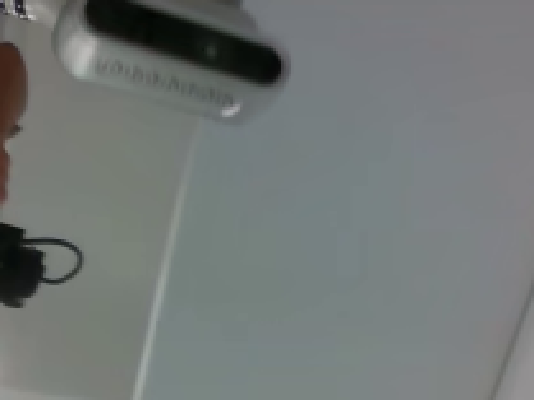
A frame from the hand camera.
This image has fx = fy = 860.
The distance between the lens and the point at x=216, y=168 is 829 millimeters.
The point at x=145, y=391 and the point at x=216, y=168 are 252 millimeters apart.
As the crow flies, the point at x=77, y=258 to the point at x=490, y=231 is 1173 millimeters.
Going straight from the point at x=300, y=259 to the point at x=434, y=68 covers 223 millimeters.
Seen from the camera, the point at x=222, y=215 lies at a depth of 842 millimeters.
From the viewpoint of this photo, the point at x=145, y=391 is 889 millimeters away.
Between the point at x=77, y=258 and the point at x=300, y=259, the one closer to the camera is the point at x=300, y=259.
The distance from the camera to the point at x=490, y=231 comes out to 860 millimeters.
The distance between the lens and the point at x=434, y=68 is 815 millimeters.
